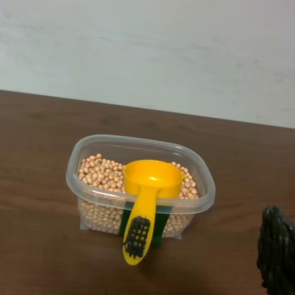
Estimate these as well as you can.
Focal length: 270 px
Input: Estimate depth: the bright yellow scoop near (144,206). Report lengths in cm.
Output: 23.7
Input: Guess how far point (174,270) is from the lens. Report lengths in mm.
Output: 276
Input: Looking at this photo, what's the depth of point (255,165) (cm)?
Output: 49.6
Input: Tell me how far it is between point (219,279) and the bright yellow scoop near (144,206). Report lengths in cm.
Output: 12.0
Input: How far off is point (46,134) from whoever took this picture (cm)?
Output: 44.8
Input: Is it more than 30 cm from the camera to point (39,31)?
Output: Yes.
